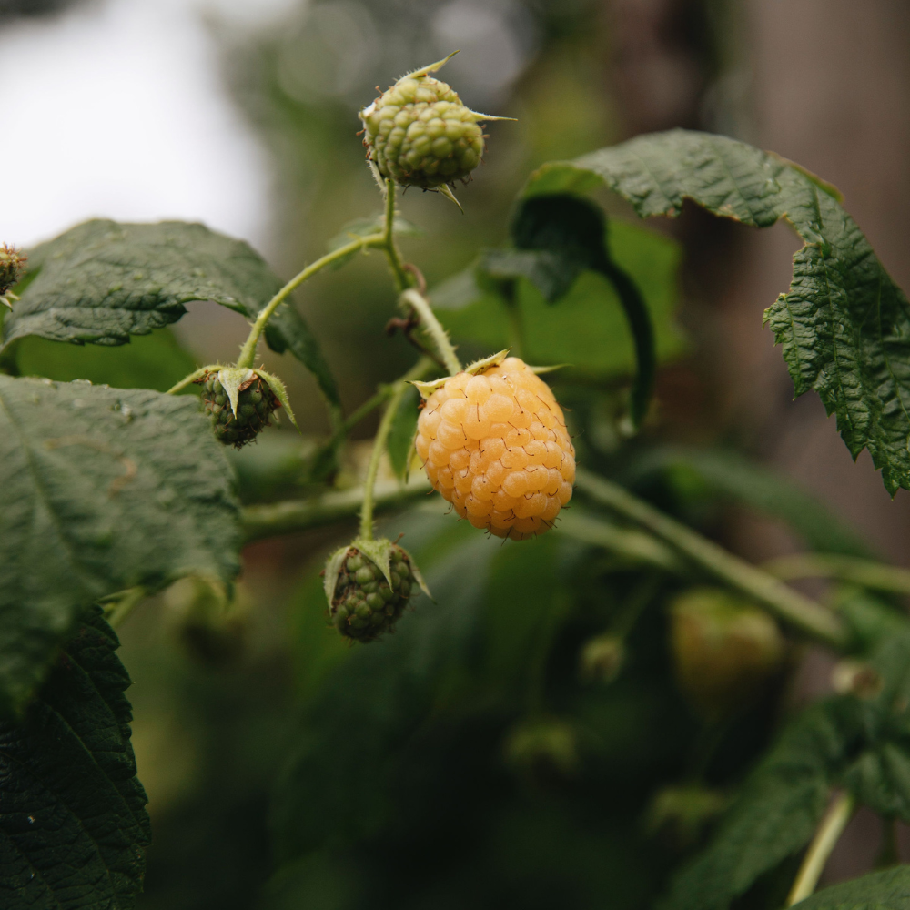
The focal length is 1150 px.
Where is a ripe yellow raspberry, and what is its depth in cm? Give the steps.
Position in the image: (498, 449)
Endpoints: (461, 373), (538, 533)
Size in the image = sqrt((538 - 461)**2 + (533 - 373)**2) = 178 px
Physical size ~ 1.9 cm
Depth = focal length * physical size / size in the image = 1150 * 1.9 / 178 = 12.3 cm
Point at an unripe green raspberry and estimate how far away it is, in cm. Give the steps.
Position in the image: (422, 133)
Endpoints: (371, 104), (479, 162)
Size in the image = sqrt((479 - 371)**2 + (162 - 104)**2) = 123 px
Physical size ~ 1.4 cm
Depth = focal length * physical size / size in the image = 1150 * 1.4 / 123 = 13.1 cm
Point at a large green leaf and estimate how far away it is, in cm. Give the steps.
Position in the image: (575, 312)
Endpoints: (440, 319), (675, 298)
Size in the image = sqrt((675 - 440)**2 + (319 - 298)**2) = 236 px
Physical size ~ 4.0 cm
Depth = focal length * physical size / size in the image = 1150 * 4.0 / 236 = 19.5 cm
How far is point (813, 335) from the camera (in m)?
0.129
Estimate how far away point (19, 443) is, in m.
0.113
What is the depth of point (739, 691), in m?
0.219
